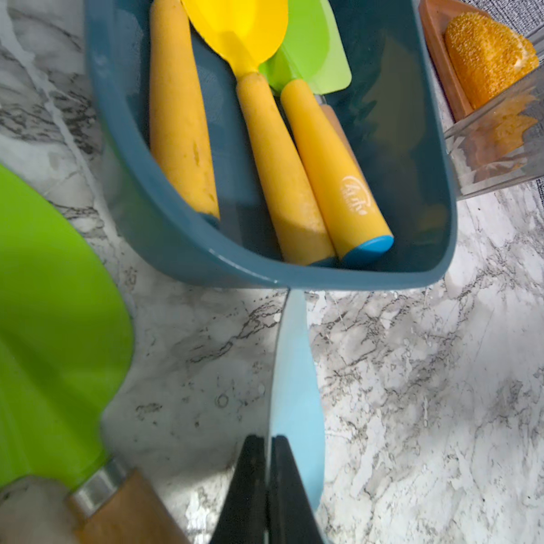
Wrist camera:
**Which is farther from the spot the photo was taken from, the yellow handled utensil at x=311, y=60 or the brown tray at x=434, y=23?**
brown tray

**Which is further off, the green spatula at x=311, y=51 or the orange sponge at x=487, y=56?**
orange sponge

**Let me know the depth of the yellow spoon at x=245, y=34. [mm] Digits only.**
155

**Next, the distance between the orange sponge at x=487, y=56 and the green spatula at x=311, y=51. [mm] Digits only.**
313

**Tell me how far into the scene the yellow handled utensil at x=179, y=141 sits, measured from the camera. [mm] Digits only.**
112

